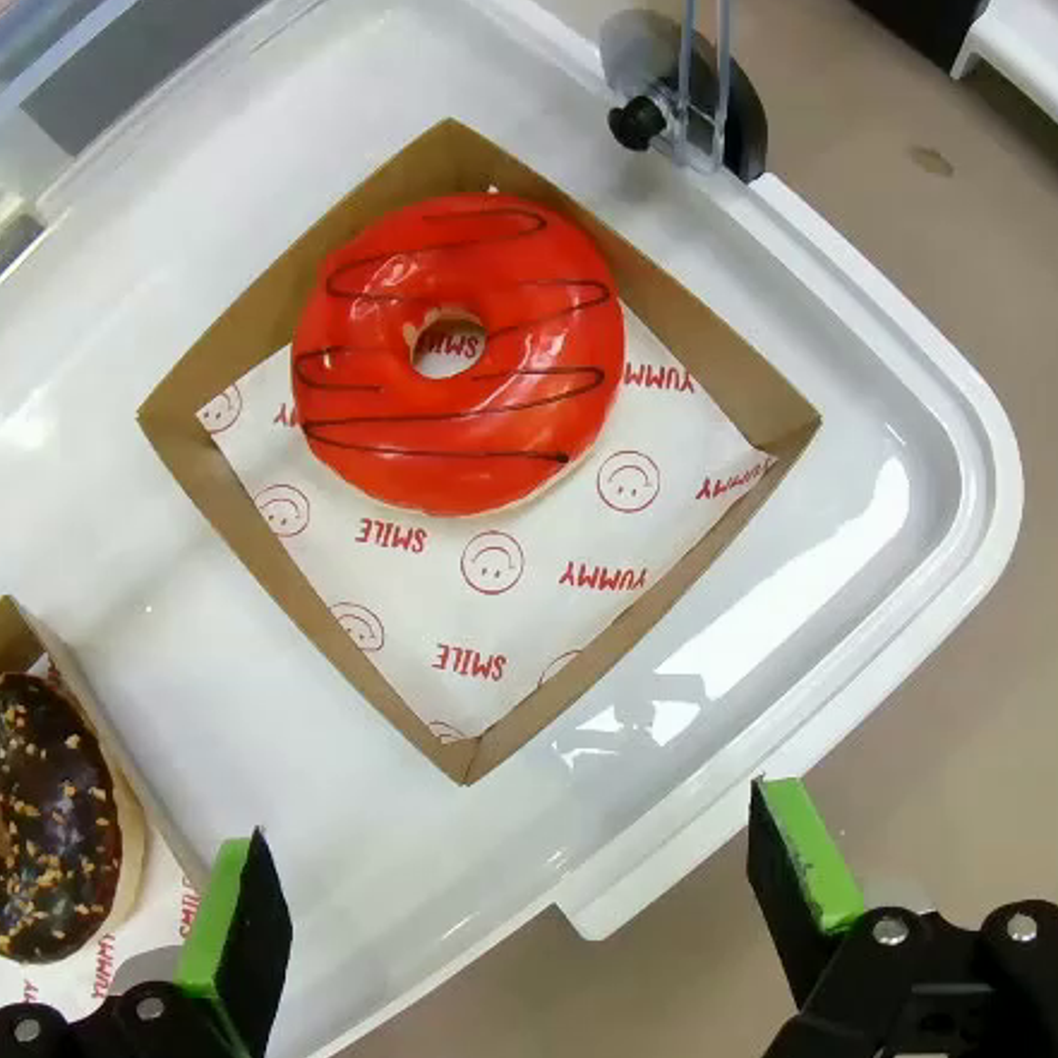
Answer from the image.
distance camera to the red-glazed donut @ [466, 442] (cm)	21.6
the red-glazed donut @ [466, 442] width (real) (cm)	8.9
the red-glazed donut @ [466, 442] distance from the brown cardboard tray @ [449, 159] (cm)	9.2
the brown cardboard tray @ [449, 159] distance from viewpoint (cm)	24.0
